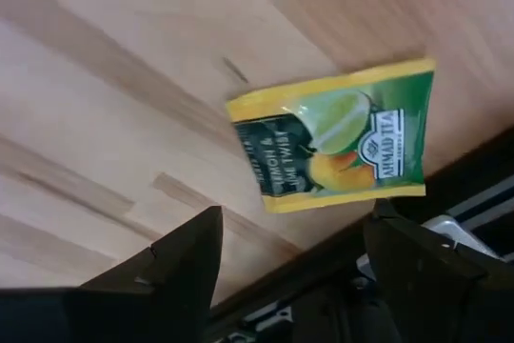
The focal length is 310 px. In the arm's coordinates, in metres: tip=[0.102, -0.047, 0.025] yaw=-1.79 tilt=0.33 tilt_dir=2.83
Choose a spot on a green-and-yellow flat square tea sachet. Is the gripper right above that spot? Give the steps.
Green-and-yellow flat square tea sachet: pixel (340, 135)
Where the gripper would land: (296, 159)
Offset right in the image ≈ 0.018 m
Offset up in the image ≈ 0.013 m
Image right, in the arm's axes = (cos(yaw), sin(yaw)) = (cos(-1.79), sin(-1.79)) = (-0.217, -0.976)
Image up, in the arm's axes = (-sin(yaw), cos(yaw)) = (0.976, -0.217)
Move = offset right * image right + offset up * image up = 0.018 * (-0.217, -0.976) + 0.013 * (0.976, -0.217) = (0.009, -0.020) m
New position = tip + move = (0.102, -0.047) + (0.009, -0.020) = (0.111, -0.067) m
Length of the move = sqrt(0.009^2 + (-0.020)^2) = 0.022 m
Lined up (within 0.02 m)? 0.022 >= 0.02, so no
